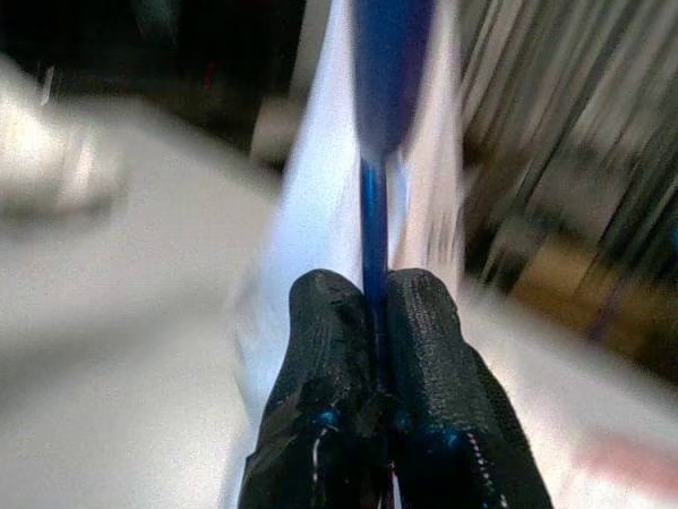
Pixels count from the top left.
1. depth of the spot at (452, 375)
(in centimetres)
approx. 6.4 centimetres
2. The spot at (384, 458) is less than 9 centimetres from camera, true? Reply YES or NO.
YES
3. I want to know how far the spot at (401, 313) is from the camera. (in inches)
approx. 3.1 inches
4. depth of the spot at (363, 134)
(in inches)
approx. 3.3 inches
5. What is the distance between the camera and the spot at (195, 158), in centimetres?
approx. 95.7 centimetres
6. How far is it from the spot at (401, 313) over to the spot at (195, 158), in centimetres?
approx. 95.2 centimetres
